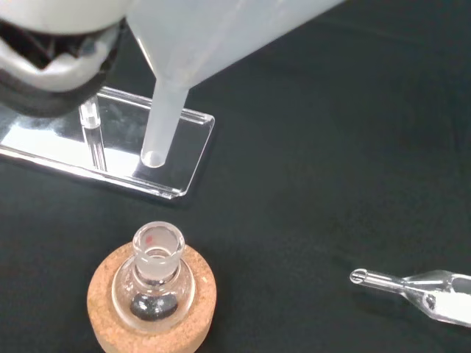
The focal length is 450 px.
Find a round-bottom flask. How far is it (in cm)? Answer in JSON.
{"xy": [152, 288], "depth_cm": 29.3}
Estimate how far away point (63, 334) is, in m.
0.318
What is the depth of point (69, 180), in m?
0.385
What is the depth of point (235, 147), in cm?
42.5
